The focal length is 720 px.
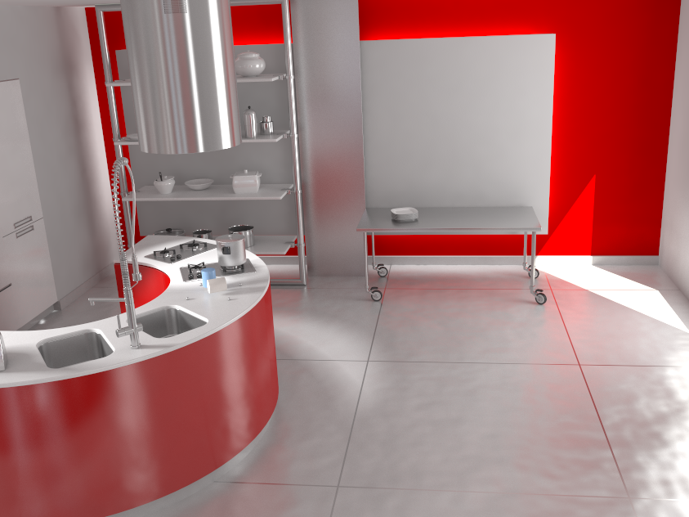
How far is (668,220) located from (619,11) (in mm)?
1938

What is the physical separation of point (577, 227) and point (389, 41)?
2539mm

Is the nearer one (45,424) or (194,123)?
(45,424)

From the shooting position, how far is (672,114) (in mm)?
6519

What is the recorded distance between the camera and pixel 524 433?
14.1ft

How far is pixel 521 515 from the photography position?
3.59 meters

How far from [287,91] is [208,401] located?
3.37 metres

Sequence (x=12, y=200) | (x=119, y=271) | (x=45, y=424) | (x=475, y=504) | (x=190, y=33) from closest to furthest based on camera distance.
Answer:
(x=45, y=424), (x=475, y=504), (x=190, y=33), (x=119, y=271), (x=12, y=200)

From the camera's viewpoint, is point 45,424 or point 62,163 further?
point 62,163

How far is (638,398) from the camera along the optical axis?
15.1 feet

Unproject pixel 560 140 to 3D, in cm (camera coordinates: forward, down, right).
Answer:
(676, -111, 203)

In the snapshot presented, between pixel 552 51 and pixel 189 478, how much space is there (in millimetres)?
4630

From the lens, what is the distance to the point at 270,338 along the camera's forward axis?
4408mm

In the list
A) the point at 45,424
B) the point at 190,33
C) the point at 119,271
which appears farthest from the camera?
the point at 119,271

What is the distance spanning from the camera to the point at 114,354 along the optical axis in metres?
3.53

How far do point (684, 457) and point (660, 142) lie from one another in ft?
11.8

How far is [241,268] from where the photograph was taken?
4660 millimetres

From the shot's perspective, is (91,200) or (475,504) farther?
(91,200)

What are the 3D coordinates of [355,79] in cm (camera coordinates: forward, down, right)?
(648, -160, 10)

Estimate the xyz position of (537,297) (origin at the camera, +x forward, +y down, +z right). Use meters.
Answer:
(6.16, 0.33, 1.65)

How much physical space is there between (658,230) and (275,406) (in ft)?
14.0

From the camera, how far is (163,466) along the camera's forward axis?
369 centimetres

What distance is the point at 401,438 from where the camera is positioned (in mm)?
4310
